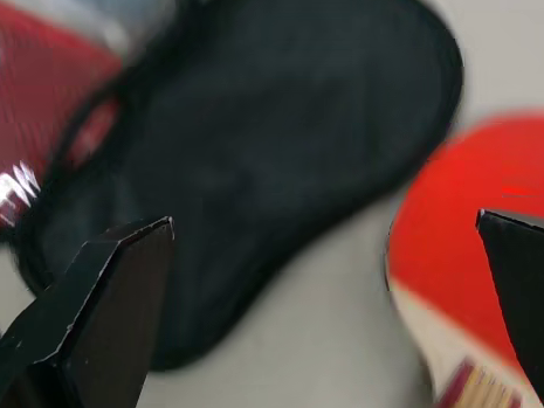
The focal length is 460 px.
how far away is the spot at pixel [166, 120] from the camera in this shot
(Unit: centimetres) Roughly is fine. Its depth is about 25 centimetres.
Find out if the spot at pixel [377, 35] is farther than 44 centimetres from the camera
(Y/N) N
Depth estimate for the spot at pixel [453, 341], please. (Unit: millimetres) Around 196 millimetres.
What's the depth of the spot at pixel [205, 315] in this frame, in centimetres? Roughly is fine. Roughly 21 centimetres.
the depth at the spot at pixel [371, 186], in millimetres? The camera is 227 millimetres from the spot at pixel [371, 186].
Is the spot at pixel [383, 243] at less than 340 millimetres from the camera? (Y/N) Y
